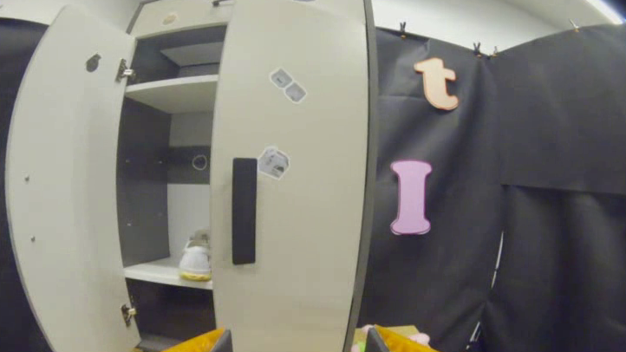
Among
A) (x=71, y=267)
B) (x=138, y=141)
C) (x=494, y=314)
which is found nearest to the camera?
(x=71, y=267)

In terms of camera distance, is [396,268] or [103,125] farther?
[396,268]

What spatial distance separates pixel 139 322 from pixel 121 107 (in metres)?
0.556

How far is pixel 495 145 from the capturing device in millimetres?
1003

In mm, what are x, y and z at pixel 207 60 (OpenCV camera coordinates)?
(-284, -388, 687)

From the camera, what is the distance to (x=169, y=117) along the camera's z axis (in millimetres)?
698

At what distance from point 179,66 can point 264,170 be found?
22.31 inches

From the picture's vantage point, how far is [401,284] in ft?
3.212

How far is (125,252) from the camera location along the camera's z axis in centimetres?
48.1

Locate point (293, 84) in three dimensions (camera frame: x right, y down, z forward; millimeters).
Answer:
(-29, -171, 431)

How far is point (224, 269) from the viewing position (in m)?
0.377

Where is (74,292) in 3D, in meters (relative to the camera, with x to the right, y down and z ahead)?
(-0.400, 0.197, 0.294)

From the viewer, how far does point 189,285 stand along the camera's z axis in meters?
0.464

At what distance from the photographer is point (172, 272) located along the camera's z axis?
51.6 centimetres

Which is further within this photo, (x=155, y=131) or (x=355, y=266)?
(x=155, y=131)

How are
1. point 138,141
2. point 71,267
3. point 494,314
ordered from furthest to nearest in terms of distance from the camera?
point 494,314 > point 138,141 > point 71,267

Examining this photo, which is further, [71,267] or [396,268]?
[396,268]

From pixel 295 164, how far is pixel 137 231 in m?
0.425

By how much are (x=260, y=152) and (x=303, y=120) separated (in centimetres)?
9.0

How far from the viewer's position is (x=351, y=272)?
0.463m

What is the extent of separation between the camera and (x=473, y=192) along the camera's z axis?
3.273ft

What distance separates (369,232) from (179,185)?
21.56 inches

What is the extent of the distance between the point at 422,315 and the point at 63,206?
4.130 ft
